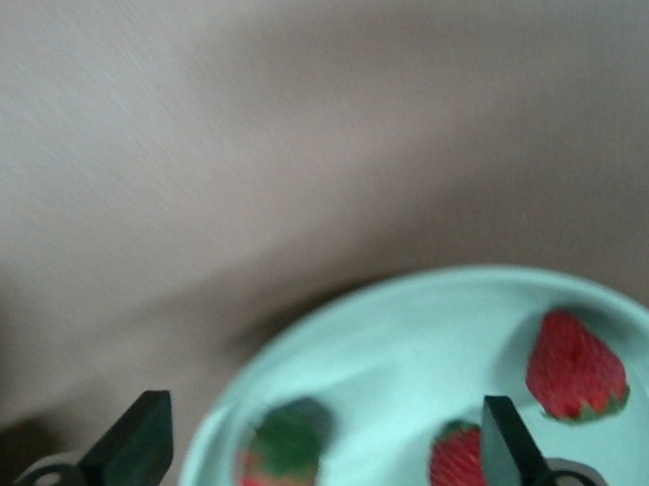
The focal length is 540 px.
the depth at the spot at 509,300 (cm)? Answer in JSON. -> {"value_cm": 18.1}
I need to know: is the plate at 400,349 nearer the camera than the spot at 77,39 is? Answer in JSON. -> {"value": false}
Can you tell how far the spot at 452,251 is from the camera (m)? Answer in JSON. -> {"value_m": 0.185}
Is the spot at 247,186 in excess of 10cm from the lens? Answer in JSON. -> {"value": true}
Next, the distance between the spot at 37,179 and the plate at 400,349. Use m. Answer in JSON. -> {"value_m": 0.134}
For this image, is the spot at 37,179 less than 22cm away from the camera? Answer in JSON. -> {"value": true}
